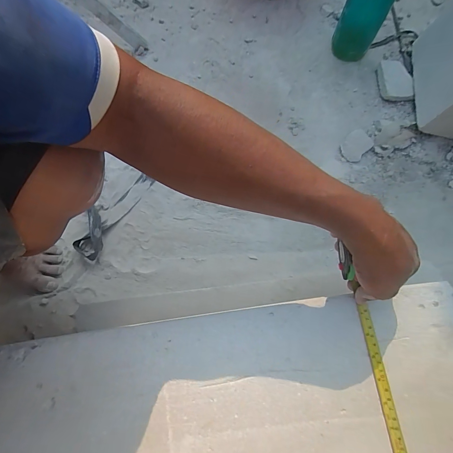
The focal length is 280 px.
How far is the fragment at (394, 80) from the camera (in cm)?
67.3
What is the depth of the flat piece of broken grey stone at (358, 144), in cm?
62.9
